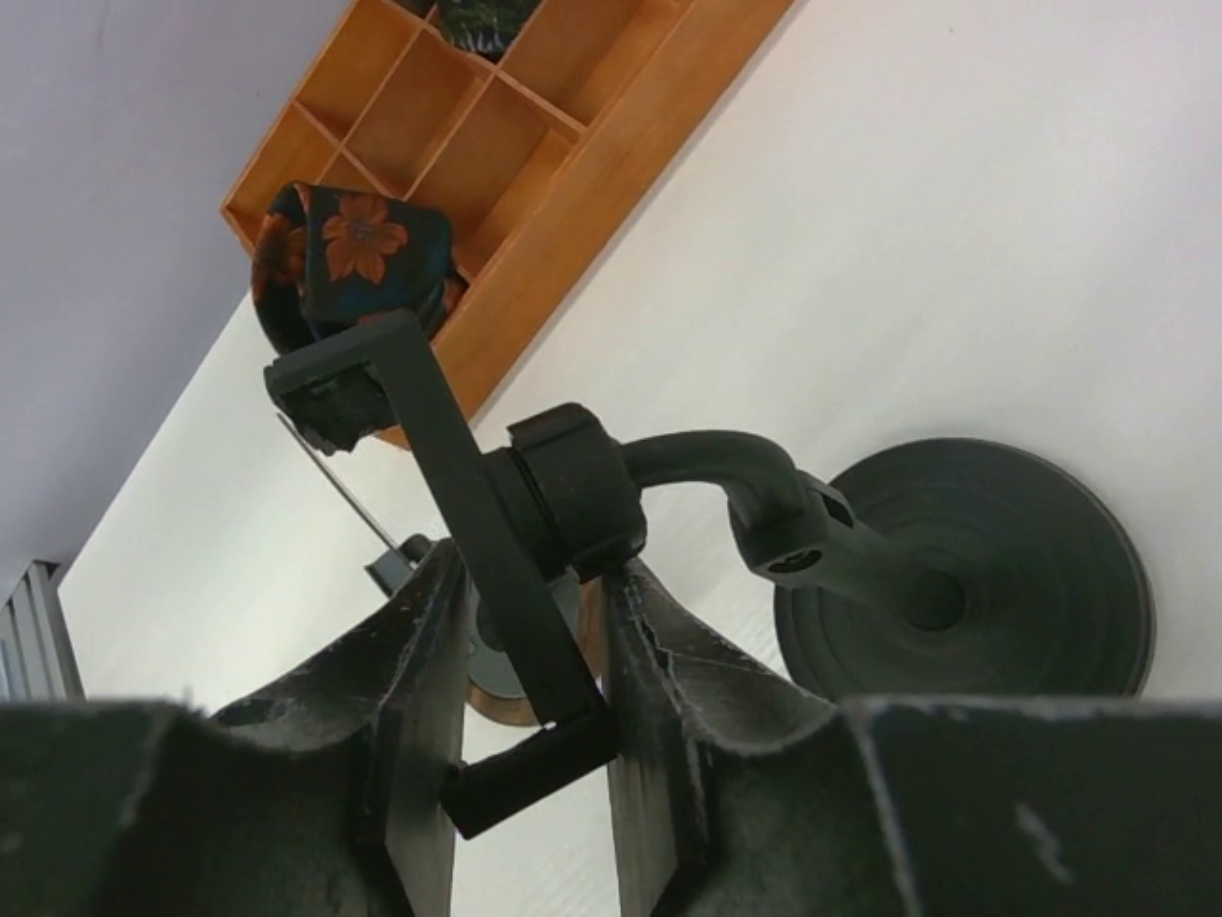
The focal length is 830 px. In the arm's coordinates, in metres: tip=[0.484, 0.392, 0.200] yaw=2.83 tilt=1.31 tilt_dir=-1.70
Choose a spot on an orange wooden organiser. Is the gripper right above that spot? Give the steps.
Orange wooden organiser: pixel (527, 144)
Going straight down, the gripper lands at: (821, 658)
Gap right in the picture ≈ -0.123 m
Gap up in the picture ≈ 0.281 m
Picture right, in the arm's axes = (cos(yaw), sin(yaw)) = (cos(2.83), sin(2.83)) = (-0.952, 0.307)
Picture up, in the arm's axes = (-sin(yaw), cos(yaw)) = (-0.307, -0.952)
Move = gap right * picture right + gap up * picture up = -0.123 * (-0.952, 0.307) + 0.281 * (-0.307, -0.952) = (0.031, -0.305) m
Goal = tip + move = (0.484, 0.392) + (0.031, -0.305) = (0.515, 0.087) m
Distance to move = sqrt(0.031^2 + (-0.305)^2) = 0.307 m
Lined up (within 0.02 m)? 0.307 >= 0.02, so no
